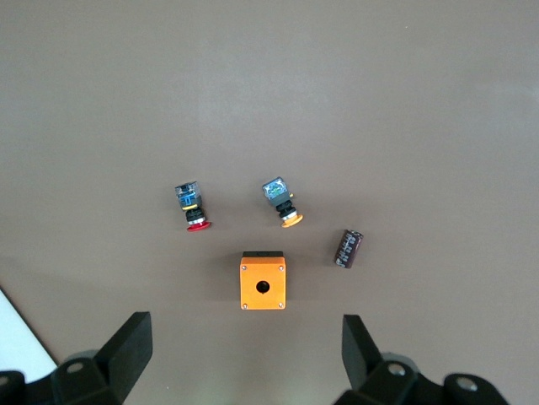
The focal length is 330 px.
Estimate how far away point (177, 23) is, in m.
0.498
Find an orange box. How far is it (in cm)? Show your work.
Pixel: (263, 269)
Edge pixels: (262, 251), (262, 309)
Apparent size = 309 − 251 = 58 px
Actual size ≈ 9.4 cm
Distance from the camera = focal length × actual size ÷ apparent size = 330 × 9.4 ÷ 58 = 53.5 cm
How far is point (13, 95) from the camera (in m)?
0.514
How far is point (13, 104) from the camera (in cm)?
51.6
